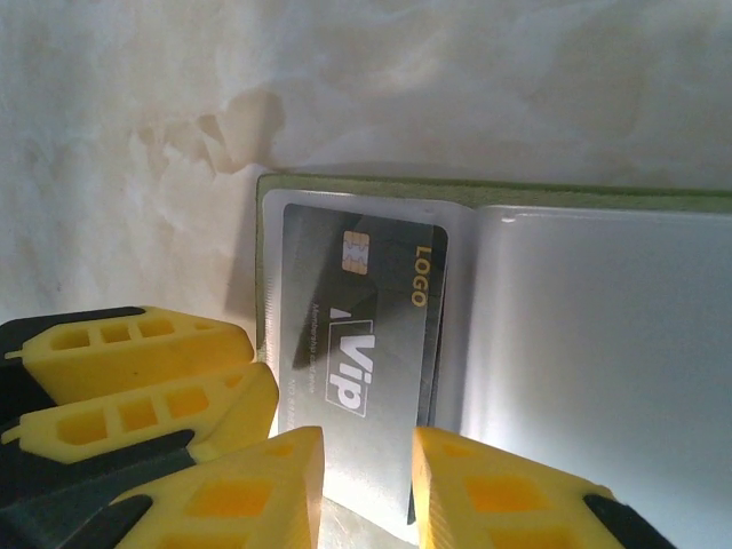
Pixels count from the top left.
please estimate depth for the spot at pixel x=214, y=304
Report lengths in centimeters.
Roughly 17.3 centimeters

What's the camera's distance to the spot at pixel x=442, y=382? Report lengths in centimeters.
Roughly 11.5 centimeters

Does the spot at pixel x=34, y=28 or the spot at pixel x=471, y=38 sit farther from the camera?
The spot at pixel x=34, y=28

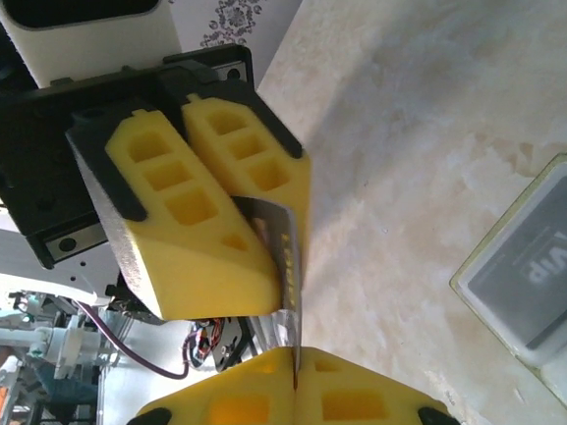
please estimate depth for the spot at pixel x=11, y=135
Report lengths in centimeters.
Roughly 11.1 centimeters

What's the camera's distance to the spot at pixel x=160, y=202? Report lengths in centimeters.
Roughly 9.4 centimeters

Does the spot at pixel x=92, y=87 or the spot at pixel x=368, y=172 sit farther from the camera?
The spot at pixel x=368, y=172

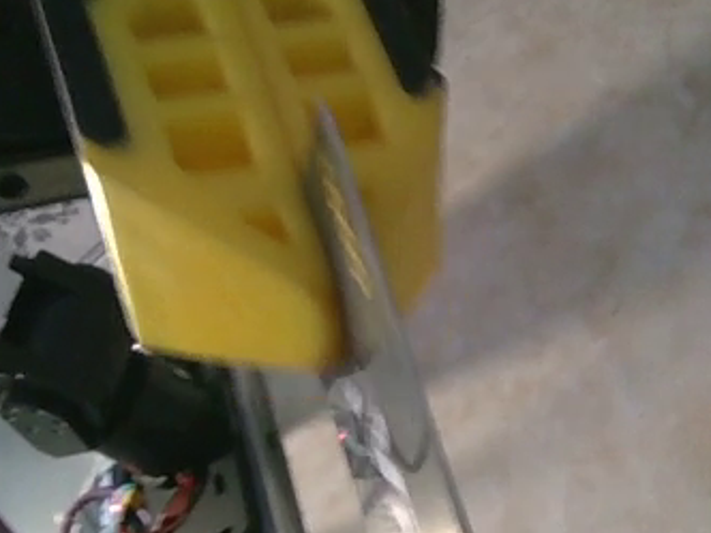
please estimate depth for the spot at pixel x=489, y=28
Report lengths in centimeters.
Roughly 60.9 centimeters

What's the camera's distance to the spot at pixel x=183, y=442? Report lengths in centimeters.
Roughly 50.0 centimeters

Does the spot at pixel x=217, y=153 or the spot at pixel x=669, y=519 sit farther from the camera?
The spot at pixel x=669, y=519

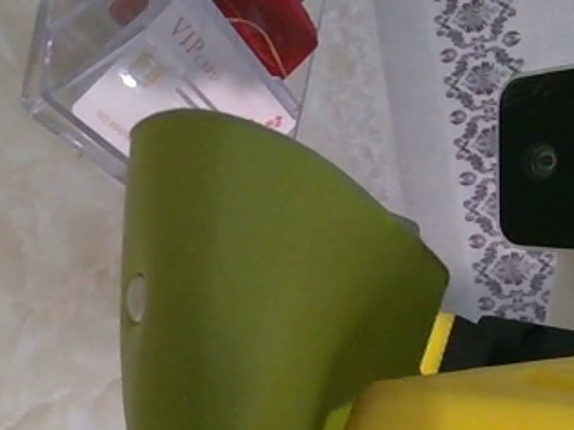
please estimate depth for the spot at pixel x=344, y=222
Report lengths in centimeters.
Roughly 9.6 centimeters

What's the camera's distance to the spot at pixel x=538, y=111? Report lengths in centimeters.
Roughly 17.0 centimeters

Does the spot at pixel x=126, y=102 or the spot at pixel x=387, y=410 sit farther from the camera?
The spot at pixel x=126, y=102

